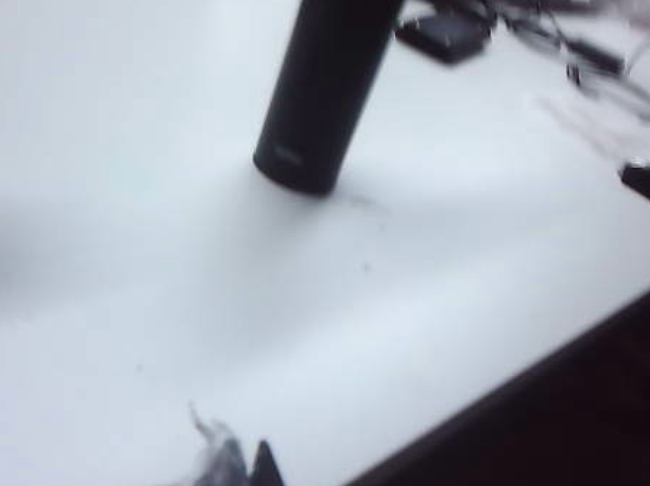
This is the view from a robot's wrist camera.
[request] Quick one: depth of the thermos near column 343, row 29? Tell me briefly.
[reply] The thermos near column 343, row 29 is at a depth of 15.8 inches.
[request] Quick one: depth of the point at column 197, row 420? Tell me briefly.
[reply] The point at column 197, row 420 is at a depth of 11.2 inches.
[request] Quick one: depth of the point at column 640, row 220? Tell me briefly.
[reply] The point at column 640, row 220 is at a depth of 24.7 inches.
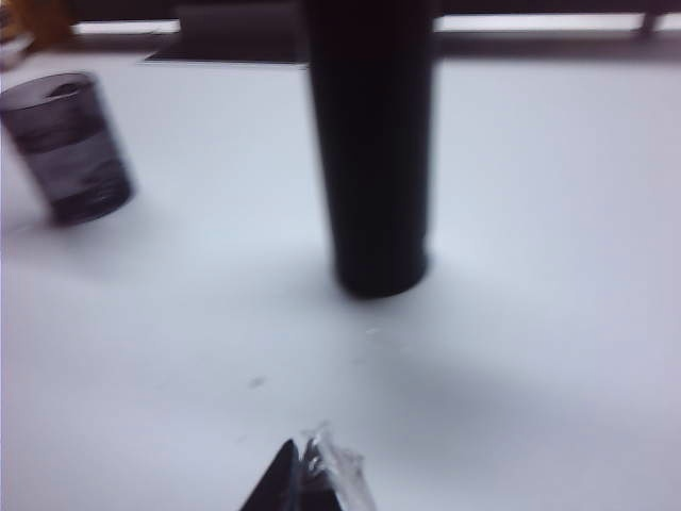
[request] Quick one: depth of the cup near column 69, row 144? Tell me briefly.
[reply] The cup near column 69, row 144 is at a depth of 14.4 inches.
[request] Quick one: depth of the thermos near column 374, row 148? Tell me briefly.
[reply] The thermos near column 374, row 148 is at a depth of 9.1 inches.
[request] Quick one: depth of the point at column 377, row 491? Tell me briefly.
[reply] The point at column 377, row 491 is at a depth of 8.0 inches.
